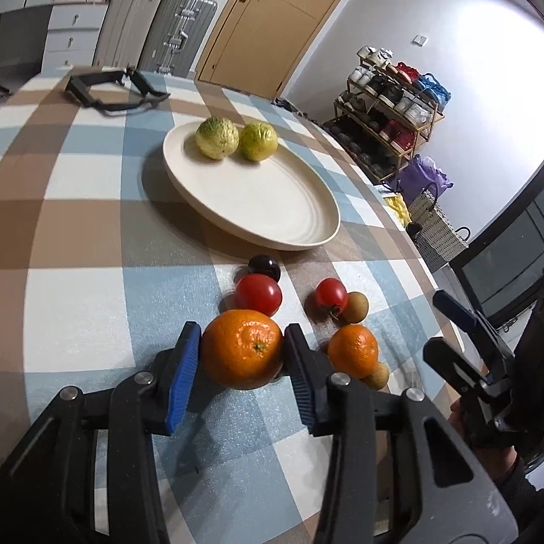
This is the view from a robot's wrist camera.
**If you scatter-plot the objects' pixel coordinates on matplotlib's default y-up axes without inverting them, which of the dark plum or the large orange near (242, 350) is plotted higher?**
the large orange

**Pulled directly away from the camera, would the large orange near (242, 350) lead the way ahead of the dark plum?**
no

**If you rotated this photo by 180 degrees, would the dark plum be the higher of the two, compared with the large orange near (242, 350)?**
no

